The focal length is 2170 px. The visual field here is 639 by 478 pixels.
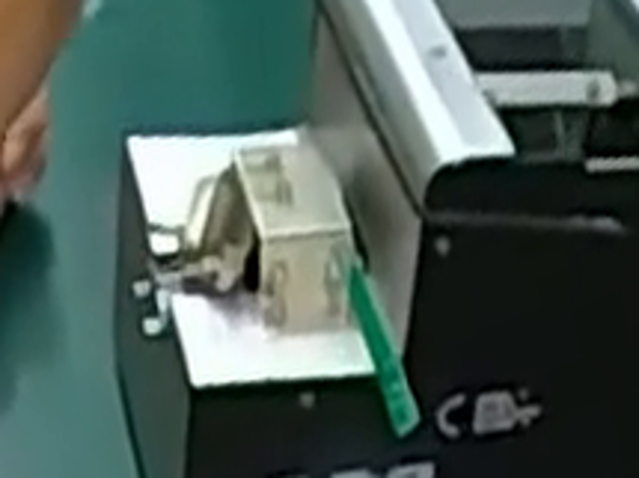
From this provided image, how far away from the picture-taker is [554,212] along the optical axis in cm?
54.2

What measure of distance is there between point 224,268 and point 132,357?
0.049 m

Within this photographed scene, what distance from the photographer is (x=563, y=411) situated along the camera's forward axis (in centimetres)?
58.0

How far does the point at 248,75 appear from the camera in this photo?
0.930 m

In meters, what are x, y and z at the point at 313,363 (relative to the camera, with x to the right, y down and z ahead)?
(-0.001, 0.033, 0.573)

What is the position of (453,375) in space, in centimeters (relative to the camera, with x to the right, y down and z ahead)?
(3.5, 3.5, 56.6)

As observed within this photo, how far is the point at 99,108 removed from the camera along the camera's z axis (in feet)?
3.078

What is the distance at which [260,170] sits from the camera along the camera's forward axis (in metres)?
0.607

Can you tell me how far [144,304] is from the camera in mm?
613

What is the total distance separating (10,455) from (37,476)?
15 millimetres

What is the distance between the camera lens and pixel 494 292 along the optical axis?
1.810 feet

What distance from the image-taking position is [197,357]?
579 mm

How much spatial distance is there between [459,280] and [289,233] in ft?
0.178

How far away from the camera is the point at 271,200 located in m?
0.589

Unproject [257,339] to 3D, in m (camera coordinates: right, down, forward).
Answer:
(-0.016, 0.027, 0.582)
